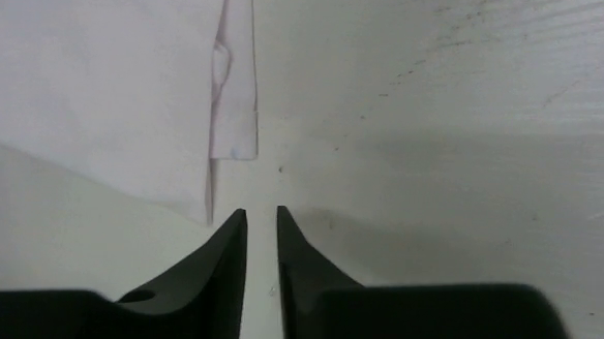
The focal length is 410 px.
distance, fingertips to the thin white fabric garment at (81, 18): 0.195m
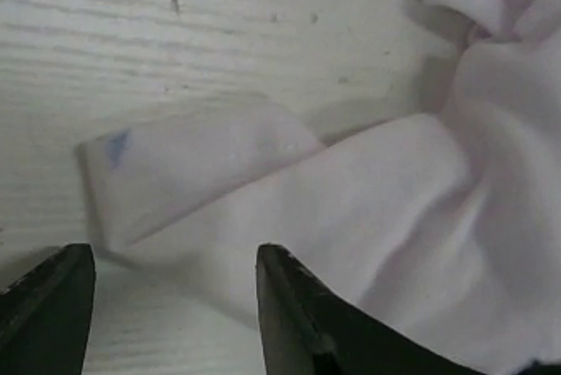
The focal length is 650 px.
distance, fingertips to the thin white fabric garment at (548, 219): 0.111m
